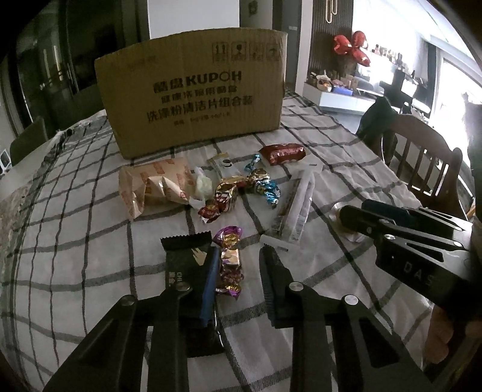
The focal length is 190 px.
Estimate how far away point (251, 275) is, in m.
0.13
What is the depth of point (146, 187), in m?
0.14
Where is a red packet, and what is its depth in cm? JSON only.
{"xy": [282, 153], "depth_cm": 20.0}
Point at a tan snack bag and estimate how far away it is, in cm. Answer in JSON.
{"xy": [154, 187], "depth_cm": 14.8}
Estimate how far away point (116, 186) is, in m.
0.19
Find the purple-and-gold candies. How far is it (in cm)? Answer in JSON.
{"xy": [230, 262], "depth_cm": 11.8}
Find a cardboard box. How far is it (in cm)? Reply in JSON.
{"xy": [193, 90], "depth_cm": 17.9}
